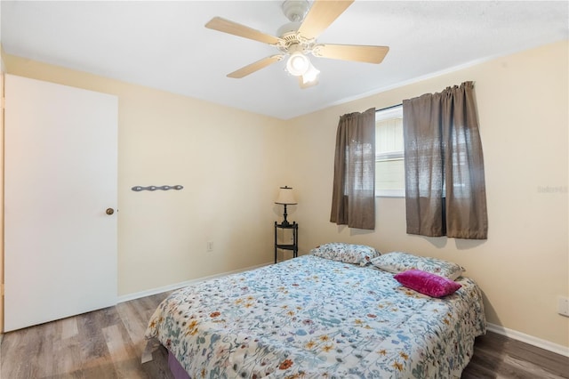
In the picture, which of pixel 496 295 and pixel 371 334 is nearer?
pixel 371 334

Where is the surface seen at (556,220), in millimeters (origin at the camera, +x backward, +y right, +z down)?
(-1930, 2023, 228)

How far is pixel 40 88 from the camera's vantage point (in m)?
2.25

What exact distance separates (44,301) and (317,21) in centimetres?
306

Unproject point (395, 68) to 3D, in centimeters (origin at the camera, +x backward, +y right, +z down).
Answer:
(-243, 104, -113)

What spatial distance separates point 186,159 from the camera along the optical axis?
3195mm

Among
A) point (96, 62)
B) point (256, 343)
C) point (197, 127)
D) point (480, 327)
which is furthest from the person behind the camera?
point (197, 127)

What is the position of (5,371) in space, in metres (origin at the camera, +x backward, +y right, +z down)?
(-1.67, -1.79, 1.17)

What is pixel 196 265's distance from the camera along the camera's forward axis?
3.28 metres

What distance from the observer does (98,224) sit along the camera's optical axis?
252 cm

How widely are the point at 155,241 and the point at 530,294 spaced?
11.6ft

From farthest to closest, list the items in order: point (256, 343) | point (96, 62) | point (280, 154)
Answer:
point (280, 154)
point (96, 62)
point (256, 343)

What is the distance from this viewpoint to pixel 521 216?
208 cm

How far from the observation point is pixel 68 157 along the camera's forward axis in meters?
2.37

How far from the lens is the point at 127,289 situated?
9.16ft

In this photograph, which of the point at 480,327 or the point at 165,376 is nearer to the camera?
the point at 165,376

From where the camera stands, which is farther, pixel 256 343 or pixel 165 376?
pixel 165 376

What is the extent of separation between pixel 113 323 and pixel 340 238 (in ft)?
8.32

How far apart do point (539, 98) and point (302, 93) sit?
2.11 m

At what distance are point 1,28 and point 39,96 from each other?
524 mm

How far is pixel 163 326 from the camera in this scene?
1.65 m

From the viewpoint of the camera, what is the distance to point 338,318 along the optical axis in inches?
60.1

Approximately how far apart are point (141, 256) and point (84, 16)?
223cm
